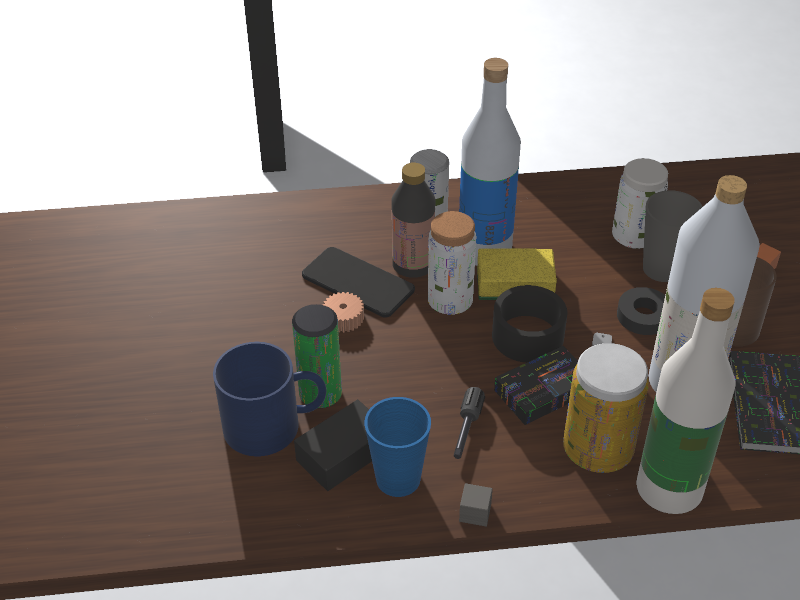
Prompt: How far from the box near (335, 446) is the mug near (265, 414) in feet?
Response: About 0.3 ft, straight-line.

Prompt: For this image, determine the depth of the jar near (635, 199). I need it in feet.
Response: Somewhere near 5.1 ft.

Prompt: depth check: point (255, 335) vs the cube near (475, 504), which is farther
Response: Point (255, 335) is the farther one.

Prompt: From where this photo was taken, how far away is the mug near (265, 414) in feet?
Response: Roughly 4.3 ft.

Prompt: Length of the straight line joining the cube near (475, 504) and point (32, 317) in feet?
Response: Approximately 2.2 ft.

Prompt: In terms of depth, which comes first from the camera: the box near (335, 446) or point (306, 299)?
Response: The box near (335, 446) is closer.

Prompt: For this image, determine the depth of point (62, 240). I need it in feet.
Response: The camera is 5.4 ft from point (62, 240).

